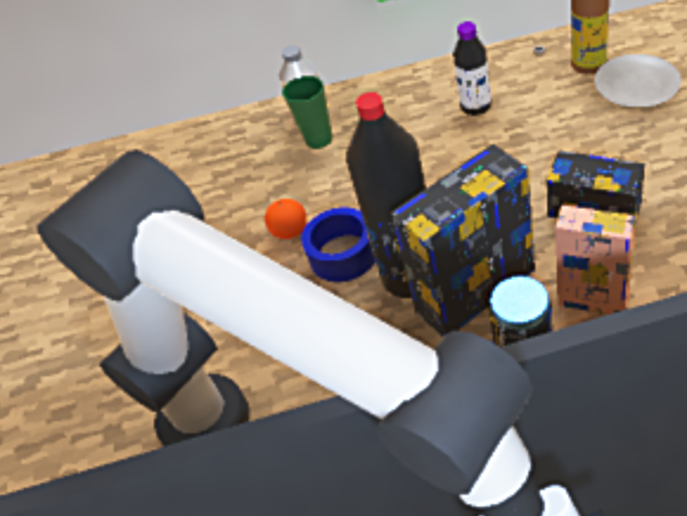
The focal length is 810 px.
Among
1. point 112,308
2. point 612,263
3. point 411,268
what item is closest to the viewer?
point 112,308

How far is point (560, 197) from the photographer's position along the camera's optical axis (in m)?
1.108

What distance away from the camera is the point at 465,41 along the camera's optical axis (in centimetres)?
123.8

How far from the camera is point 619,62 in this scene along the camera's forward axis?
4.332 feet

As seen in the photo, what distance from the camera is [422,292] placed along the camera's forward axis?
1.017 metres

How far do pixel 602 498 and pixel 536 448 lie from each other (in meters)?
0.192

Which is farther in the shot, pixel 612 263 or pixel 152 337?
pixel 612 263

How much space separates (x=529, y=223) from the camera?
101.7 centimetres

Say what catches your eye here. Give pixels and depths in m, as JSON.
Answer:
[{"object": "box", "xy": [595, 183], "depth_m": 1.069}, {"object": "bottle", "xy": [472, 72], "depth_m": 1.263}]

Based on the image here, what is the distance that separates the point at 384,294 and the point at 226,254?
0.516 metres

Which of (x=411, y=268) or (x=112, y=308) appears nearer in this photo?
(x=112, y=308)

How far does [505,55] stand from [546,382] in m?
0.868

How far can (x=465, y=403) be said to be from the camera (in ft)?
1.860

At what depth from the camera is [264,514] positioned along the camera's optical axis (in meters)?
0.776

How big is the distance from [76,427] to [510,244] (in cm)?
59.7

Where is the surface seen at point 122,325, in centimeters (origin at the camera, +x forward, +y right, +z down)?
(79.3, -20.0, 6.2)

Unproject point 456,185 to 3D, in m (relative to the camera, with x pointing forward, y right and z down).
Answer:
(0.952, 0.135, -0.086)

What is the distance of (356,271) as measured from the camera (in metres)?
1.146
